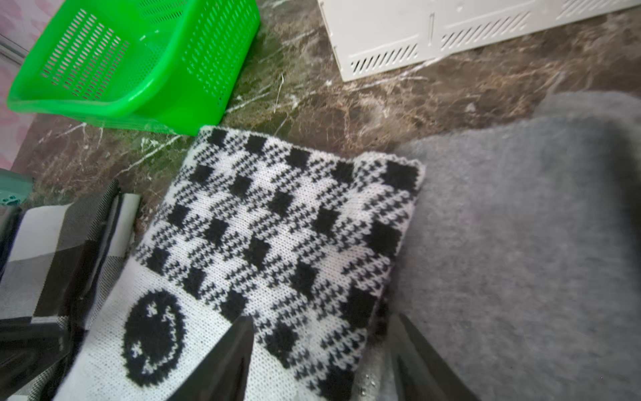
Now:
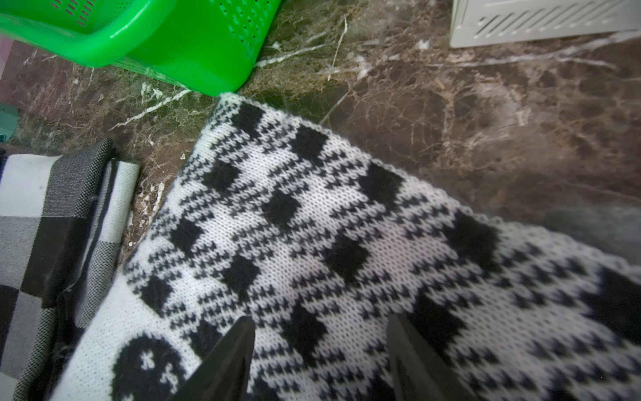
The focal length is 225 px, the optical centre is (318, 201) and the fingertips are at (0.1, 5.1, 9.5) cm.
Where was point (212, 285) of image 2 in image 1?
[197, 242]
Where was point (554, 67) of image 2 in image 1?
[398, 83]
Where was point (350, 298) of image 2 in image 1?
[283, 224]
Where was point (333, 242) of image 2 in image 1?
[273, 196]
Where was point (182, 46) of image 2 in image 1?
[174, 102]
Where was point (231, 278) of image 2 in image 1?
[210, 234]
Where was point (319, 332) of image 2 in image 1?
[266, 248]
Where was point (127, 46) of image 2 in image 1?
[136, 105]
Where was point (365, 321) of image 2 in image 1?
[292, 234]
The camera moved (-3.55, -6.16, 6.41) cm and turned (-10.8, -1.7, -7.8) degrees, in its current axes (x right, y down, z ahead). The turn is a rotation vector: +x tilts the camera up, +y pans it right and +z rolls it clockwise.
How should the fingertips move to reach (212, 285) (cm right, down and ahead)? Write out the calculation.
Same point in image 1: (197, 242)
Lens distortion: small
With the camera's turn undone = (197, 242) rotated by (10.8, 1.7, 7.8) degrees = (205, 183)
Disparity in y = 183 - 285 = -102 px
Pixels from centre = 183 - 201 = -18 px
Depth = (focal length * move down - pixels from centre * move ahead) / disparity = (225 * (-6.16) - (-18) * 6.41) / (-102) = (-1386 - (-115.38)) / (-102) = -1270.62 / (-102) = 12.5 cm
Right of the camera: about -5.9 cm
Down from the camera: about 4.3 cm
Offset = (right, down, depth) - fingertips = (-5.9, 4.3, 12.5) - (0.1, 5.1, 9.5) = (-6.0, -0.8, 3.0) cm
Would the fingertips close on that exact spot? no
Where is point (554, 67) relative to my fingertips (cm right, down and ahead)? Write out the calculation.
Same point in image 1: (398, 83)
Lens distortion: small
With the camera's turn undone = (398, 83) rotated by (10.8, 1.7, 7.8) degrees = (437, 35)
Disparity in x = 437 - 554 = -117 px
Pixels from centre = 437 - 318 = 119 px
Depth = (focal length * move right - pixels from centre * move ahead) / disparity = (225 * (-3.55) - 119 * 6.41) / (-117) = (-798.75 - 762.79) / (-117) = -1561.54 / (-117) = 13.3 cm
Right of the camera: about 14.1 cm
Down from the camera: about -7.4 cm
Offset = (right, down, depth) - fingertips = (14.1, -7.4, 13.3) - (0.1, 5.1, 9.5) = (14.0, -12.5, 3.8) cm
Would the fingertips close on that exact spot? no
